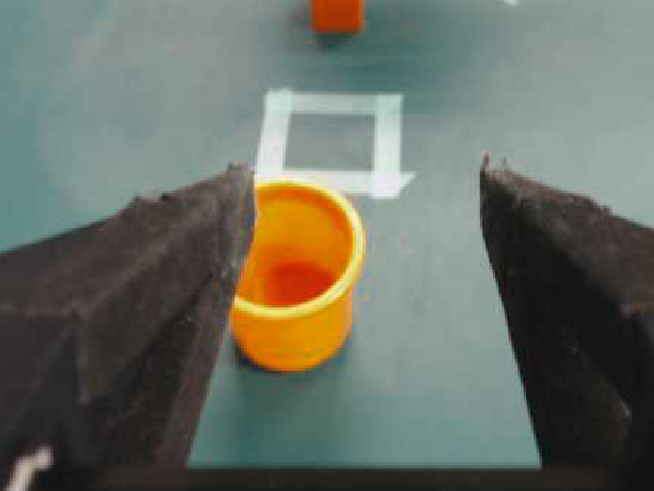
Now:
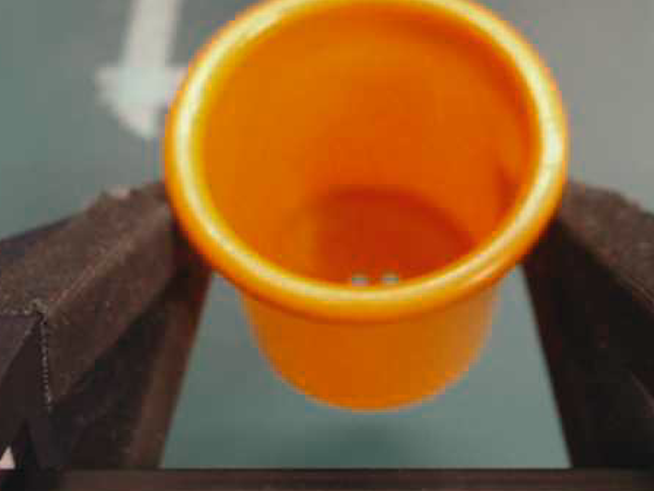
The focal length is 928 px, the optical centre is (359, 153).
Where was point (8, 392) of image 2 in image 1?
on the gripper
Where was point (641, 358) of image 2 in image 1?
on the gripper
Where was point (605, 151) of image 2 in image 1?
hidden
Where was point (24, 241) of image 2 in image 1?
on the gripper
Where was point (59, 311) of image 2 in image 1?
on the gripper
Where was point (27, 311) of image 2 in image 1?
on the gripper
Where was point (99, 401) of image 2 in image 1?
on the gripper
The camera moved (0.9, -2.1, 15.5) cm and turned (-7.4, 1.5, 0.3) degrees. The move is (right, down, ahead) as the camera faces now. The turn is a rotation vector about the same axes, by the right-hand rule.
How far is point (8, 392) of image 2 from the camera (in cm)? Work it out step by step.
In image 1: it moves with the camera, so can't triangulate
Depth by eye ≈ 9.0 cm
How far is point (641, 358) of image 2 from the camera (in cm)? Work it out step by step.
In image 1: it moves with the camera, so can't triangulate
Depth by eye ≈ 10.4 cm
